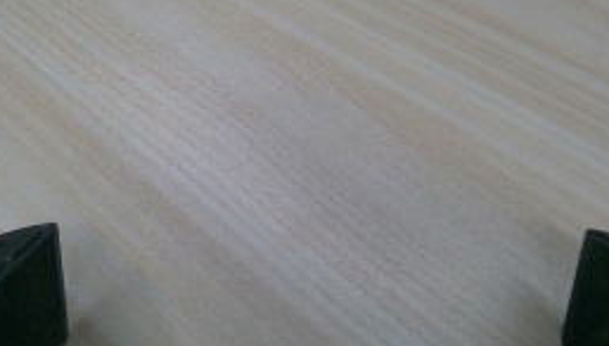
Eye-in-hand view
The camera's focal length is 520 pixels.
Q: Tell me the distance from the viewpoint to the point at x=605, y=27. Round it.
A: Roughly 14 centimeters.
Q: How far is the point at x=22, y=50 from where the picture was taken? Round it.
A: Roughly 13 centimeters.
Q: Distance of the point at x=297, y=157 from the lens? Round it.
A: Roughly 12 centimeters.
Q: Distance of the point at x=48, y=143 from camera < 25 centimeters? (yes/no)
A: Yes.
